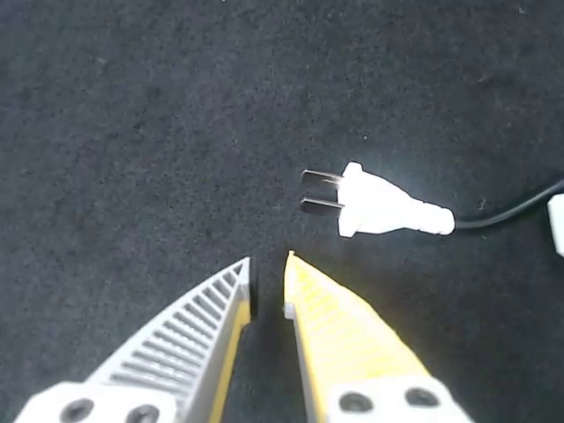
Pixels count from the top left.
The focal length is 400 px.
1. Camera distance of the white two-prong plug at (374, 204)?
0.132 metres.
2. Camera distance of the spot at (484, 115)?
0.147 metres.
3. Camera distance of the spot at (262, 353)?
0.139 metres.
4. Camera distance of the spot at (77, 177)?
0.147 metres.
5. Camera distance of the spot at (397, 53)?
0.150 metres.
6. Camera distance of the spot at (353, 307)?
0.107 metres.
